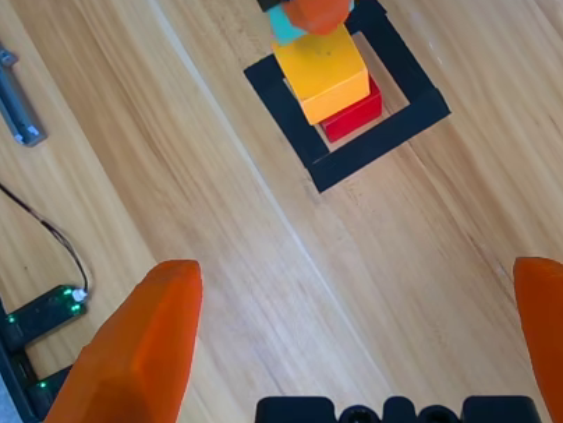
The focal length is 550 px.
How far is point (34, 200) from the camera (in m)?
0.381
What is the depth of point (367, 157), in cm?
36.4
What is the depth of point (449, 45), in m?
0.365
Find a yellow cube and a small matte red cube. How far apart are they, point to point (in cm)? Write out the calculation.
Yellow cube: pixel (324, 67), depth ~ 28.9 cm
Small matte red cube: pixel (363, 110), depth ~ 33.9 cm
Gap in the image plane ~ 2.5 cm
Depth gap = 33.9 - 28.9 = 5.0 cm
Total distance = sqrt(gap in the image plane**2 + depth gap**2) = sqrt(2.5**2 + 5.0**2) = 5.6 cm
